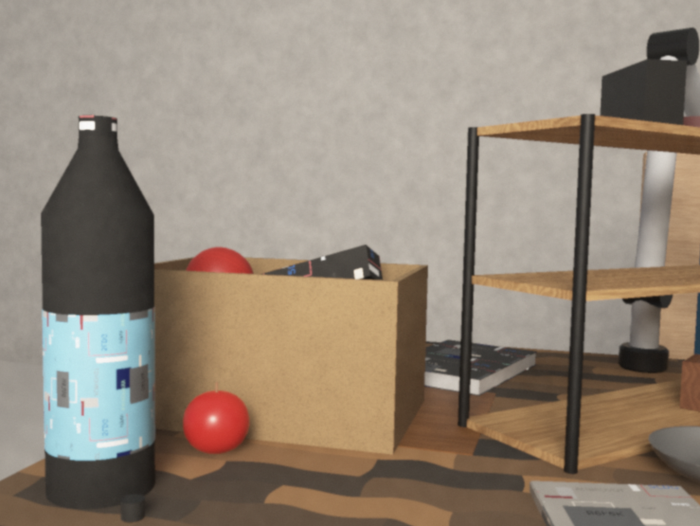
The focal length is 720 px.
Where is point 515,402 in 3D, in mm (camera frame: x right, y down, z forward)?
(208, 175, 901)

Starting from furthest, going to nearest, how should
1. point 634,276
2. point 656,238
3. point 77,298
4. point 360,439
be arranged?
point 656,238
point 634,276
point 360,439
point 77,298

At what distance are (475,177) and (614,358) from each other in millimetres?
557

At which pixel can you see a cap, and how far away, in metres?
[133,508], 0.547 metres

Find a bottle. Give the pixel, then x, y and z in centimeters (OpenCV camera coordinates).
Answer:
(98,328), at (-19.6, 5.1, 55.9)

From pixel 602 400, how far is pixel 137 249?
59.7 centimetres

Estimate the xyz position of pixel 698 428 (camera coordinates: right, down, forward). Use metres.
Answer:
(0.350, 0.166, 0.718)

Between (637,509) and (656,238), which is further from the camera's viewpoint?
(656,238)

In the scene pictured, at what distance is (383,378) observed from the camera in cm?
69.9

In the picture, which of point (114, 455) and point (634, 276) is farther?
point (634, 276)

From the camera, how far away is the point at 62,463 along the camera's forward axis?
570 mm

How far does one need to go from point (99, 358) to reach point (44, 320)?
57mm

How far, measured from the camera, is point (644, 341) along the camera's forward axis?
1081mm

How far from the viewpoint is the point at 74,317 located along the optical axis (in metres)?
0.557

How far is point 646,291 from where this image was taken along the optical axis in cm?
70.1

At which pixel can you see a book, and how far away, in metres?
(483,368), 0.986 metres

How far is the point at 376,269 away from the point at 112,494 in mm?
382

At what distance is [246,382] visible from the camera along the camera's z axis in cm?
73.6

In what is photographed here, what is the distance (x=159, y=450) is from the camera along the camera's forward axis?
705 millimetres

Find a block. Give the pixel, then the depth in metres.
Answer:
[646,92], 0.717 metres

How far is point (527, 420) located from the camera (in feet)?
2.602
